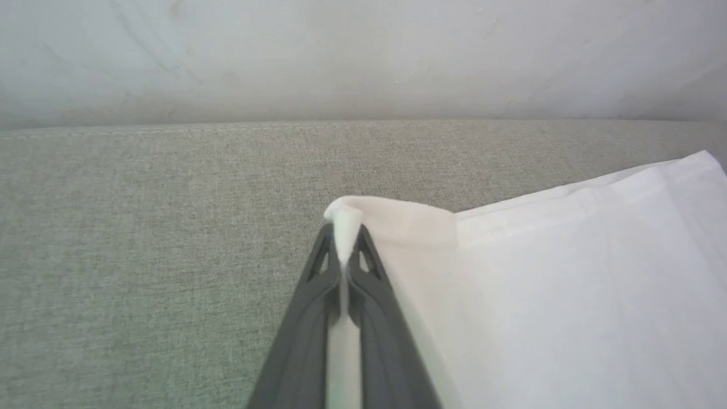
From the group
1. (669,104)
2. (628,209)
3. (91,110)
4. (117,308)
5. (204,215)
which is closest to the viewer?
(117,308)

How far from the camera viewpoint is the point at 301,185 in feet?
0.543

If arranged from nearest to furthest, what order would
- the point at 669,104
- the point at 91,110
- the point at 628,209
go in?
the point at 628,209 < the point at 91,110 < the point at 669,104

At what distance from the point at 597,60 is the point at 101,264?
405 mm

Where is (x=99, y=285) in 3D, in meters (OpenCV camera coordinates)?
(-0.109, 0.034, 0.125)

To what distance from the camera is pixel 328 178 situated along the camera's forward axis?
0.172 m

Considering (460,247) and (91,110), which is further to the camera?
(91,110)

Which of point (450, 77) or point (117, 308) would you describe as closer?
point (117, 308)

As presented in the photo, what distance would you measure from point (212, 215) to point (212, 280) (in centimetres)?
3.1

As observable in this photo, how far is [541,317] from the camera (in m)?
0.159

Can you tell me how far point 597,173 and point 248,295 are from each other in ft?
0.810

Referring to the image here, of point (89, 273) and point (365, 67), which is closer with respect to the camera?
point (89, 273)

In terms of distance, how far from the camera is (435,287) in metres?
0.154

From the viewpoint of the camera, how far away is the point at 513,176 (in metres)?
0.208

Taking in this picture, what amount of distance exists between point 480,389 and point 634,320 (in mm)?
103

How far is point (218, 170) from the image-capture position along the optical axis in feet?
0.523

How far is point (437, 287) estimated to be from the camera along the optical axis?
15.5 cm

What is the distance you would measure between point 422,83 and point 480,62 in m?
0.053

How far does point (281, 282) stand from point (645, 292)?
202 millimetres

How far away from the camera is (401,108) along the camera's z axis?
32.4 cm

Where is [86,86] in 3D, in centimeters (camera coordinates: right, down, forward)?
(-22.9, -9.7, 24.0)

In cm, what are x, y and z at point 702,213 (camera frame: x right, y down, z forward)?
(24.2, 0.7, 21.9)

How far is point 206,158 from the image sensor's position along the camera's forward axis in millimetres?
162
